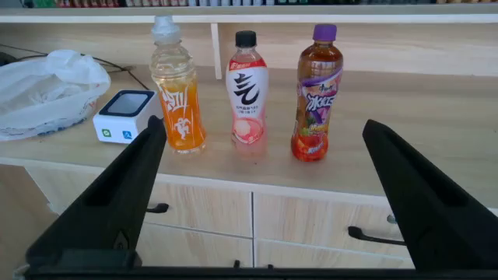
What's the span of the orange drink bottle at [178, 89] along its longest direction? Tell me briefly.

21.6 cm end to end.

How far does the pink-and-white bottle at [247, 95] extend at its longest? Tell me briefly.

Looks like 17.4 cm.

depth of the orange drink bottle at [178, 89]
Tell me briefly.

About 37.2 cm.

Find the distance between the white barcode scanner at [124, 117] and the camera. Tell me briefly.

46.4 cm, roughly.

What's the minimum gripper opening that fits around the orange drink bottle at [178, 89]? Tell me briefly.

Close to 5.7 cm.

What's the minimum gripper opening that fits around the purple-capped tea bottle at [318, 95]? Tell me briefly.

5.1 cm, roughly.

Can you estimate how far the white plastic shopping bag at [43, 92] is from the orange drink bottle at [178, 89]? Tell me briefly.

About 52.9 cm apart.

I'd like to know the width of the pink-and-white bottle at [247, 95]. Tell me briefly.

Probably around 5.7 cm.

